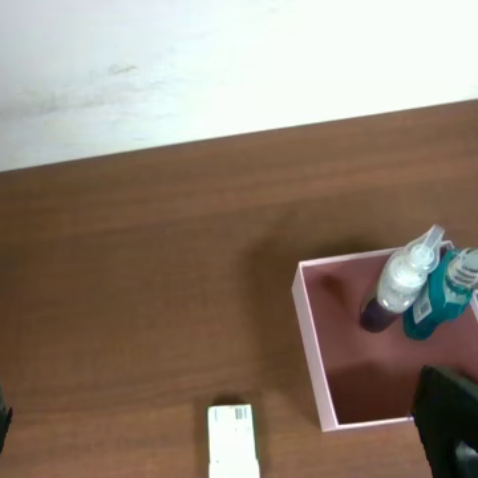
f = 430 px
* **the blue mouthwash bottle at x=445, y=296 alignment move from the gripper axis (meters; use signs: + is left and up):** (-0.244, -0.183)
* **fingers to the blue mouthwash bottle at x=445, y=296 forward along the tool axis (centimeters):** 31.4
